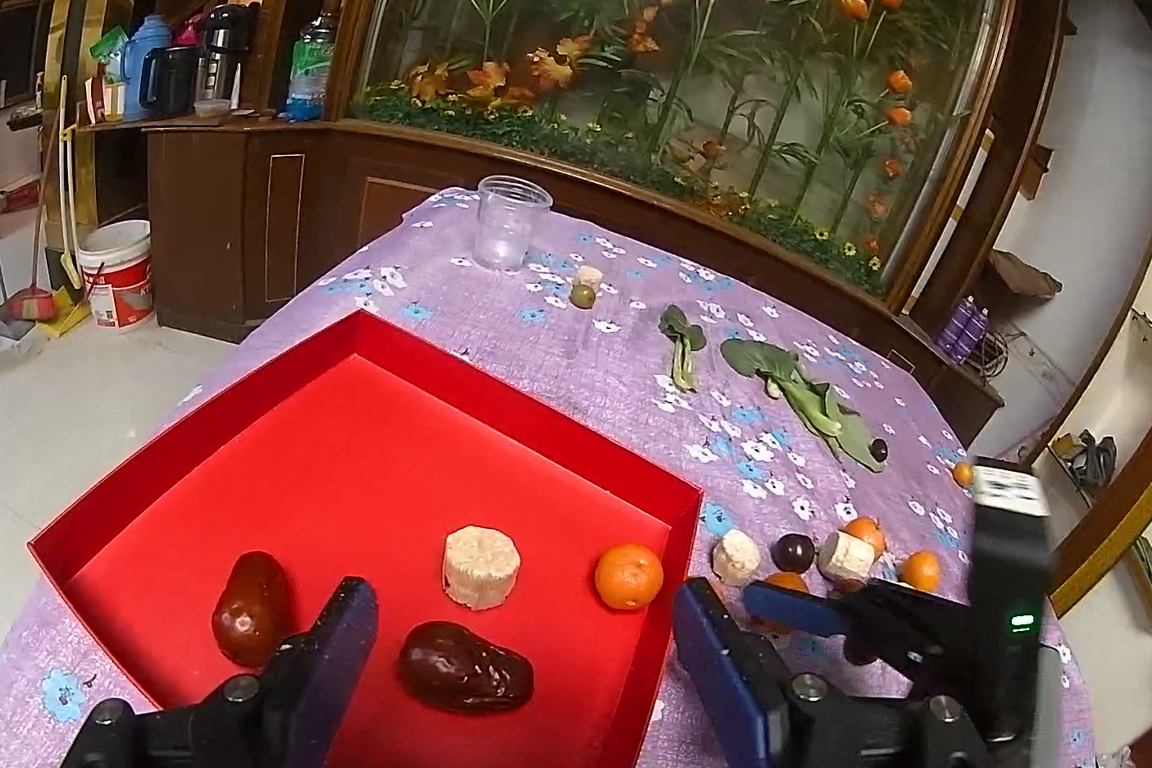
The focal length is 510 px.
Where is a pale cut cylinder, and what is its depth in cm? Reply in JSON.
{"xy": [481, 568], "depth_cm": 20.1}
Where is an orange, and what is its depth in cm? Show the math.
Location: (627, 574)
Opposite edges: (628, 542), (628, 611)
Apparent size = 611 − 542 = 69 px
True size ≈ 3.2 cm
Distance from the camera = focal length × true size ÷ apparent size = 510 × 3.2 ÷ 69 = 23.7 cm
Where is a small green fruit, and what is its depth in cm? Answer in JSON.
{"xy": [583, 294], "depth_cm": 46.7}
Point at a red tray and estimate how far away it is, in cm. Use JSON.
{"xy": [397, 473], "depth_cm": 25.4}
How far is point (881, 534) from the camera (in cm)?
29.8
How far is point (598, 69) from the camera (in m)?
1.04
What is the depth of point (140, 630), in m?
0.15
